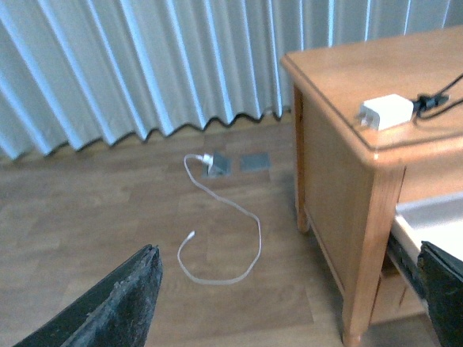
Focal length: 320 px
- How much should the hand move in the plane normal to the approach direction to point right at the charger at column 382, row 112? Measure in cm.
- right: 13.5 centimeters, down: 2.7 centimeters
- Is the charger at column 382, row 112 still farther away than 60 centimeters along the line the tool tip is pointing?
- nope
